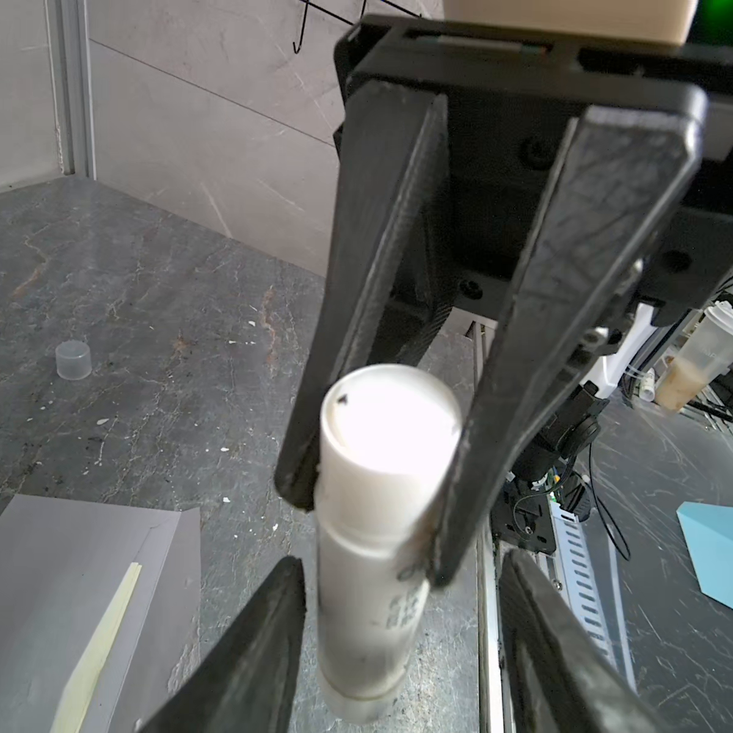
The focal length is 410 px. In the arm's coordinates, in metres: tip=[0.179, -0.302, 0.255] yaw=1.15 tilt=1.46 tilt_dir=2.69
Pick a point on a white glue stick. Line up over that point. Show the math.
White glue stick: pixel (369, 641)
Going straight down, the gripper lands at: (400, 583)
Gap right in the image ≈ -0.006 m
Gap up in the image ≈ -0.013 m
Image right, in the arm's axes = (cos(yaw), sin(yaw)) = (cos(1.15), sin(1.15)) = (0.408, 0.913)
Image up, in the arm's axes = (-sin(yaw), cos(yaw)) = (-0.913, 0.408)
Move = gap right * image right + gap up * image up = -0.006 * (0.408, 0.913) + (-0.013) * (-0.913, 0.408) = (0.009, -0.011) m
Target = tip + move = (0.179, -0.302) + (0.009, -0.011) = (0.188, -0.313) m
Distance to move = sqrt(0.009^2 + (-0.011)^2) = 0.014 m
Lined up to begin with (within 0.02 m)? 0.014 < 0.02, so yes
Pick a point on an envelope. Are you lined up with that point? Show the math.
Envelope: pixel (9, 603)
Going straight down, the gripper lands at: (400, 583)
Gap right in the image ≈ -0.180 m
Gap up in the image ≈ 0.082 m, after correcting for the viewing angle (in raw pixels, the point is below the landing spot)
Image right, in the arm's axes = (cos(yaw), sin(yaw)) = (cos(1.15), sin(1.15)) = (0.408, 0.913)
Image up, in the arm's axes = (-sin(yaw), cos(yaw)) = (-0.913, 0.408)
Move = gap right * image right + gap up * image up = -0.180 * (0.408, 0.913) + 0.082 * (-0.913, 0.408) = (-0.148, -0.131) m
Target = tip + move = (0.179, -0.302) + (-0.148, -0.131) = (0.031, -0.433) m
Distance to move = sqrt((-0.148)^2 + (-0.131)^2) = 0.198 m
Lined up (within 0.02 m)? 0.198 >= 0.02, so no
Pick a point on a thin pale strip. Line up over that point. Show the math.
Thin pale strip: pixel (104, 634)
Going straight down, the gripper lands at: (400, 583)
Gap right in the image ≈ -0.122 m
Gap up in the image ≈ 0.074 m, after correcting for the viewing angle (in raw pixels, the point is below the landing spot)
Image right, in the arm's axes = (cos(yaw), sin(yaw)) = (cos(1.15), sin(1.15)) = (0.408, 0.913)
Image up, in the arm's axes = (-sin(yaw), cos(yaw)) = (-0.913, 0.408)
Move = gap right * image right + gap up * image up = -0.122 * (0.408, 0.913) + 0.074 * (-0.913, 0.408) = (-0.117, -0.081) m
Target = tip + move = (0.179, -0.302) + (-0.117, -0.081) = (0.062, -0.383) m
Distance to move = sqrt((-0.117)^2 + (-0.081)^2) = 0.142 m
Lined up to begin with (within 0.02 m)? 0.142 >= 0.02, so no
